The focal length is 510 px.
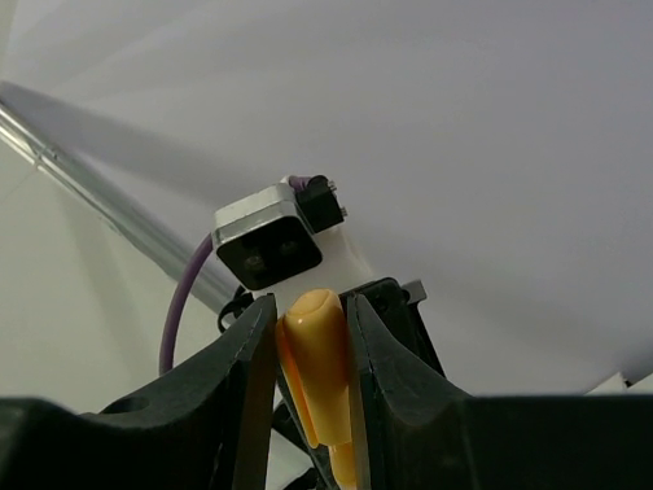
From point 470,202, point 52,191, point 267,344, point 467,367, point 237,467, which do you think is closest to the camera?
point 237,467

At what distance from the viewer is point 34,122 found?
28.92 inches

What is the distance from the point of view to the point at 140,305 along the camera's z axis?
81.4 cm

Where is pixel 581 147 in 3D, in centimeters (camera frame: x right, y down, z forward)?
(25.3, -9.8, 50.3)

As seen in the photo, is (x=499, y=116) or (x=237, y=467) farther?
(x=499, y=116)

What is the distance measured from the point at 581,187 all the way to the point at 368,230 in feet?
0.786

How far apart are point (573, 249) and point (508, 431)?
577mm

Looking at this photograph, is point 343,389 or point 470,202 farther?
point 470,202

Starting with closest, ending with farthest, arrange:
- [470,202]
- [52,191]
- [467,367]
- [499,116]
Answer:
1. [499,116]
2. [470,202]
3. [467,367]
4. [52,191]

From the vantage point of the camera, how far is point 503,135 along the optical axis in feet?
1.723

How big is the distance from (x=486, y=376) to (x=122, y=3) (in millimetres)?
644

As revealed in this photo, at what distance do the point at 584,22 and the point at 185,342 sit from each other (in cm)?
67.4

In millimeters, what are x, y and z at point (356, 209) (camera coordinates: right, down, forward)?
(37, -43, 619)

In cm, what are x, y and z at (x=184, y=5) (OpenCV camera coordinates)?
(-16.0, -27.0, 57.3)

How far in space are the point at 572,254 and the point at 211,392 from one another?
21.80 inches

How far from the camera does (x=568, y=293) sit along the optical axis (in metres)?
0.575

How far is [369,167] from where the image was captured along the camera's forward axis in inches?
23.22

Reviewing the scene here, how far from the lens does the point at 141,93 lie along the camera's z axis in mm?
645

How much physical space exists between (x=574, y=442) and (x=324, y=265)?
21.1 centimetres

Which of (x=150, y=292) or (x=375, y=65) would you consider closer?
(x=375, y=65)

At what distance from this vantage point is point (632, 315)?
55.8 cm

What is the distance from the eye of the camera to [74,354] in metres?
0.909

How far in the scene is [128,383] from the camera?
0.906 metres
